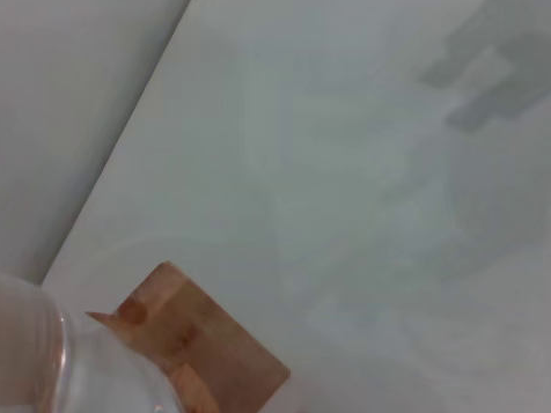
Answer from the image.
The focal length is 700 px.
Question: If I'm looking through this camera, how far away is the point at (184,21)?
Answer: That's 0.518 metres.

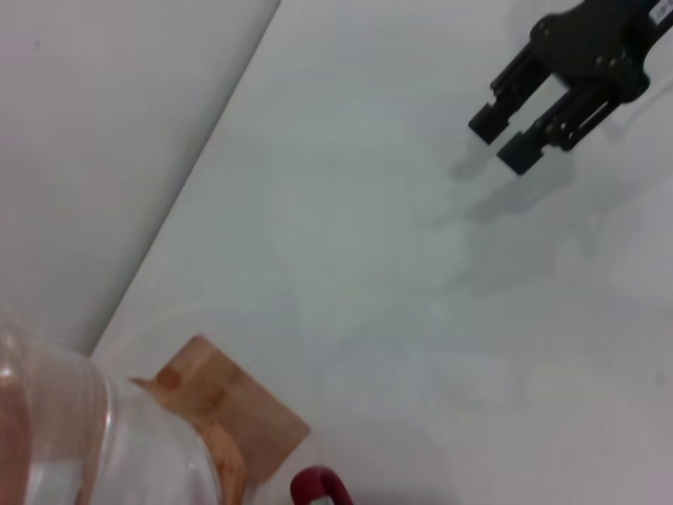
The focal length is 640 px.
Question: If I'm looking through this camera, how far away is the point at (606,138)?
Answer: That's 0.420 metres.

